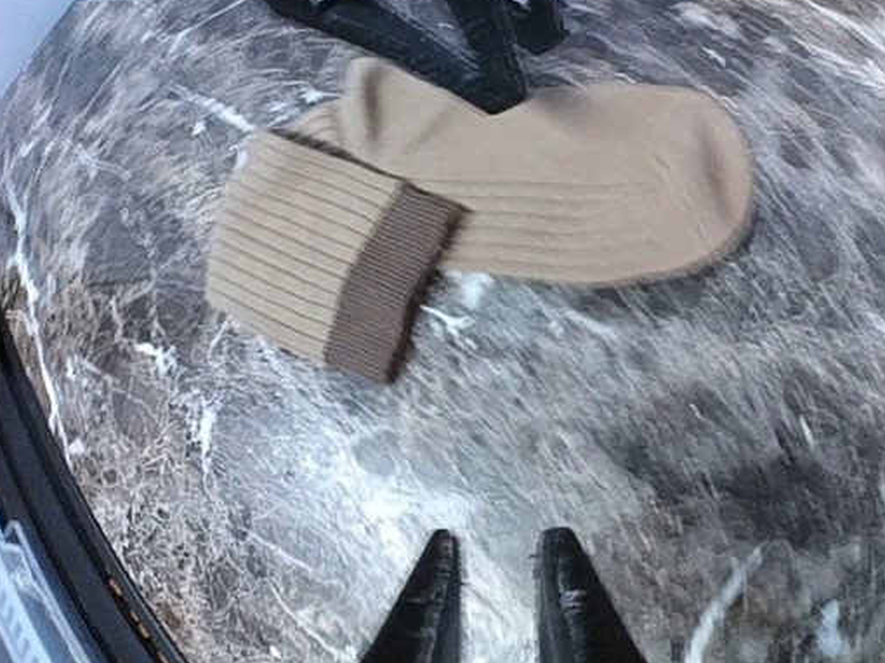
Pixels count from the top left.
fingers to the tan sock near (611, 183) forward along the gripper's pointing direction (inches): 5.0
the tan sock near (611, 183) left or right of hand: right
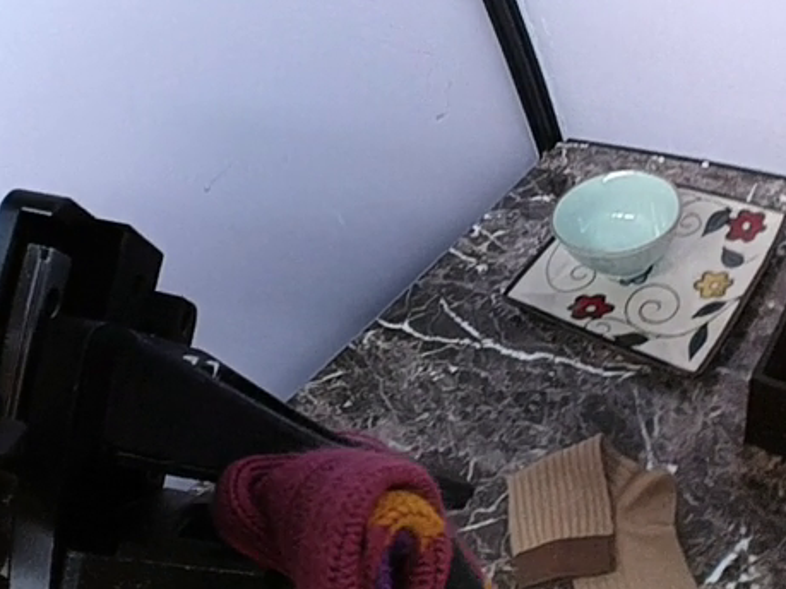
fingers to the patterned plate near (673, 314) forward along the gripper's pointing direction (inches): 12.6
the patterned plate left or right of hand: right
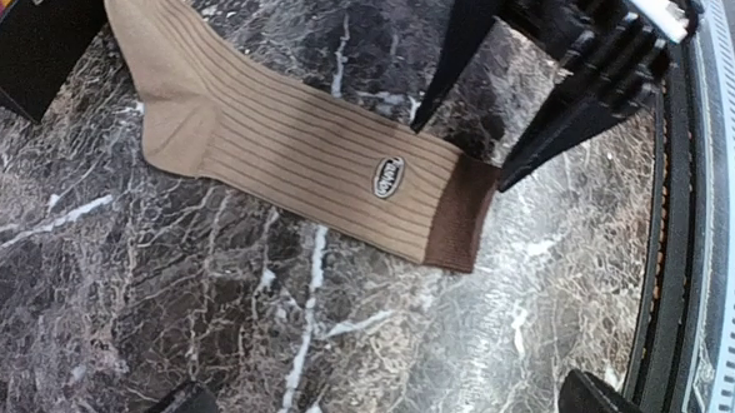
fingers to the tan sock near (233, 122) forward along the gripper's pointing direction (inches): 6.4
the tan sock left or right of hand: left
